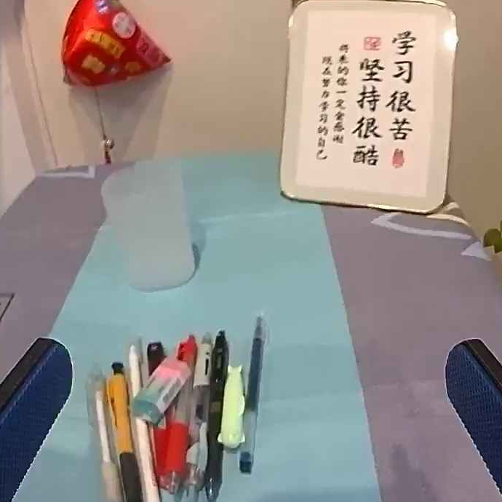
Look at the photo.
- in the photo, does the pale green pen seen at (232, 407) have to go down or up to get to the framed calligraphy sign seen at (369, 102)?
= up
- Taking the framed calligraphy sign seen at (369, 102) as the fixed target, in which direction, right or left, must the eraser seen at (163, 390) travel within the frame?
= right
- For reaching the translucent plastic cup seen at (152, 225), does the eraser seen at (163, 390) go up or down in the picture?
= up
